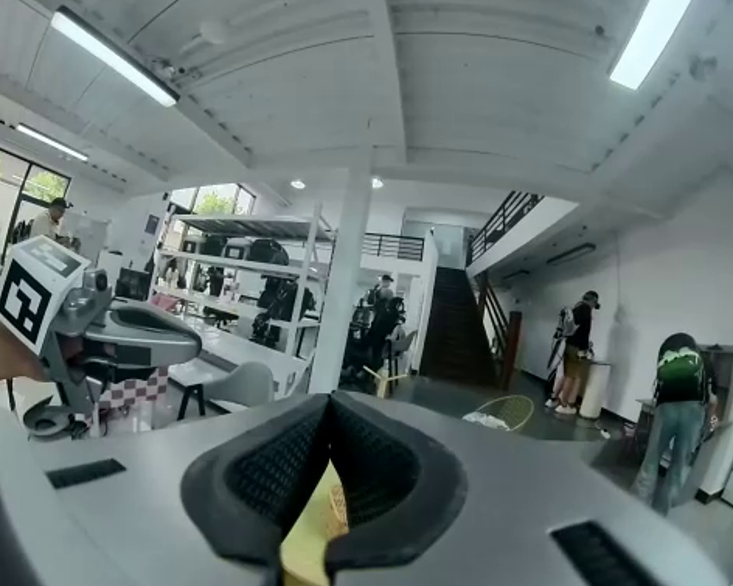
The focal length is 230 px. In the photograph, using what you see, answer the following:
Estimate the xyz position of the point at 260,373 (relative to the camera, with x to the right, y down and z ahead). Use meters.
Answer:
(-0.617, 0.489, 1.271)

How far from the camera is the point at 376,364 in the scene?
243.2 cm

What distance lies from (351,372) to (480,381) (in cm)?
242.6

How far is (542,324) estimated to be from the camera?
4411 millimetres

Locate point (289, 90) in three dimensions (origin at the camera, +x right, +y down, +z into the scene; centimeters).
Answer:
(-59.2, -167.7, 148.1)

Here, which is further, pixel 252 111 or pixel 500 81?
pixel 252 111

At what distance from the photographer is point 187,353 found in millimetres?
186

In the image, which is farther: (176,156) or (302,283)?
(176,156)

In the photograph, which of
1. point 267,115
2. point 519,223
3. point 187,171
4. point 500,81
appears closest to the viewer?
point 500,81

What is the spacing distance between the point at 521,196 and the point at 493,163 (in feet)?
9.489

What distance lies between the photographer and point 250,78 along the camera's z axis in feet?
4.294

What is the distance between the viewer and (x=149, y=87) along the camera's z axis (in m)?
0.894

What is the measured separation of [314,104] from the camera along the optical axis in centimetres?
165.5

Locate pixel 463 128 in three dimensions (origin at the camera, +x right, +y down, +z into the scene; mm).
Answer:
(888, -1407, 1732)

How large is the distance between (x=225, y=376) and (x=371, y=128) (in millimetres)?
2376

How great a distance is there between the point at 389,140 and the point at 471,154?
0.826 metres

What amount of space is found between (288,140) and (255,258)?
140.6 centimetres

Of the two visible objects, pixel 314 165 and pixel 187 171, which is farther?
pixel 187 171

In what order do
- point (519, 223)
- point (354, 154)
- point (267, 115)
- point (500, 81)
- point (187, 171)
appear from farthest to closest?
point (519, 223), point (187, 171), point (354, 154), point (267, 115), point (500, 81)

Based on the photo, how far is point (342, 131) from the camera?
200.1 cm

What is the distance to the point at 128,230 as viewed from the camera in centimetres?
357.0

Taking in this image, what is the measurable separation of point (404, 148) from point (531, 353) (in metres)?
5.015

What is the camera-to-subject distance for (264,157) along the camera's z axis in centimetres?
246.5
